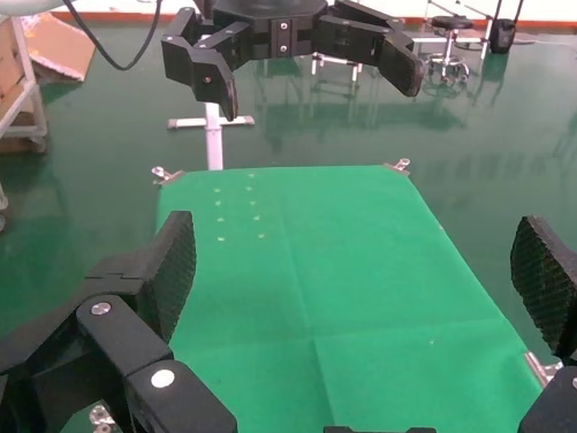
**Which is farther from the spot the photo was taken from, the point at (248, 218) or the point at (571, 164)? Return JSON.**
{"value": "point at (571, 164)"}

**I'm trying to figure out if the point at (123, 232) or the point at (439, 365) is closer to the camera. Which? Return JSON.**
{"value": "point at (439, 365)"}

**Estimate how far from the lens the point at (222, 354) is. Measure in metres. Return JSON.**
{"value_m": 0.79}

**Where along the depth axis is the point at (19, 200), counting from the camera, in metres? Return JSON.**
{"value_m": 2.06}

